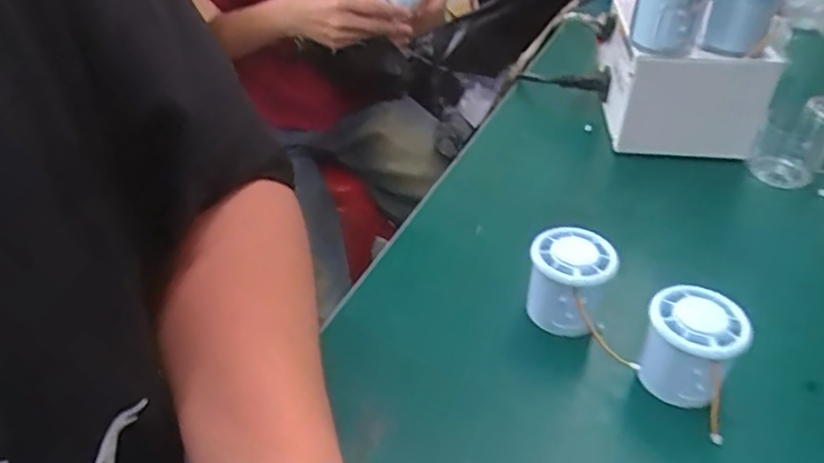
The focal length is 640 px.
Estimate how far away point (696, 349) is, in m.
0.38
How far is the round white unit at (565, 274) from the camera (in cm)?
45.2
